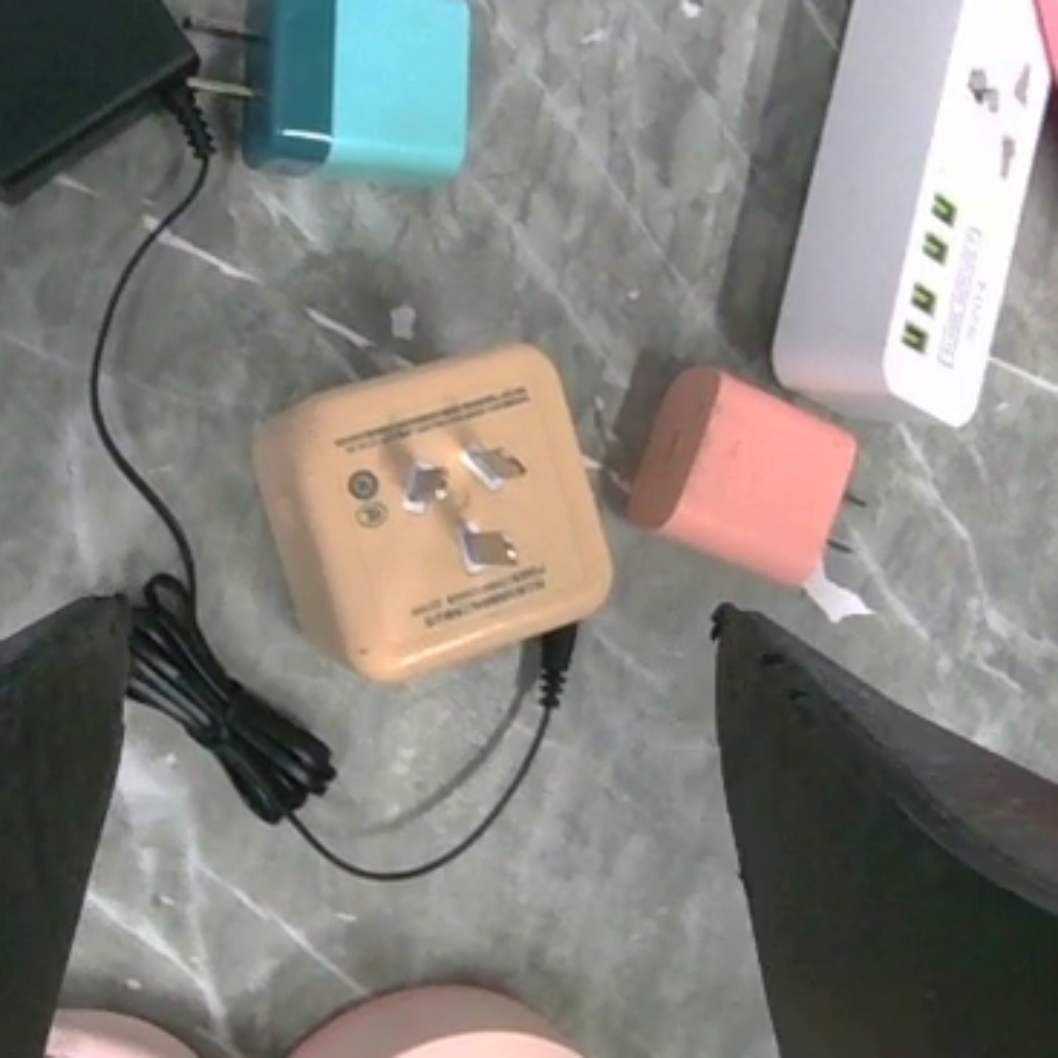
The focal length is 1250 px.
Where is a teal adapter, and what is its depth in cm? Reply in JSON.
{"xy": [358, 67], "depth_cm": 26.1}
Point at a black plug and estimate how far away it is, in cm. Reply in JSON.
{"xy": [47, 56], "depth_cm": 24.5}
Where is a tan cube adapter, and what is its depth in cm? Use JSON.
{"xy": [430, 511], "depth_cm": 23.7}
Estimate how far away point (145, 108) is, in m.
0.260
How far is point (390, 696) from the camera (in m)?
0.299
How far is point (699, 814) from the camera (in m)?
0.327
